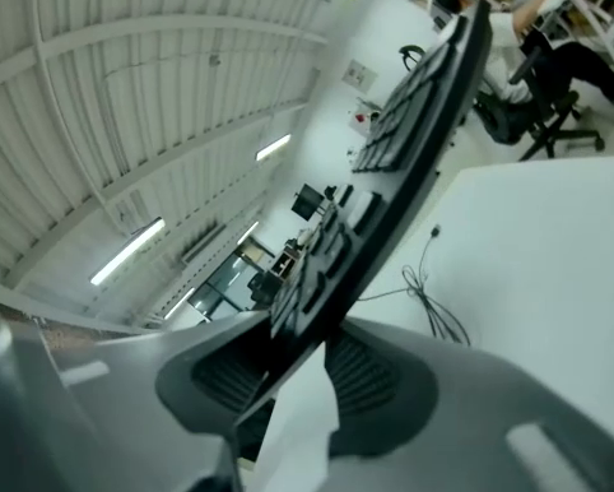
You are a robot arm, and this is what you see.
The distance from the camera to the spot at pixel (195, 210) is 134.3 in.
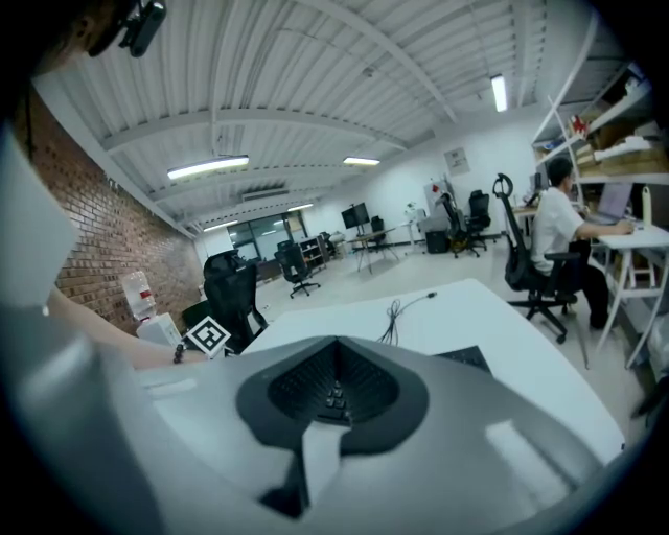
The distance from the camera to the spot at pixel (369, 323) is 17.7 in.
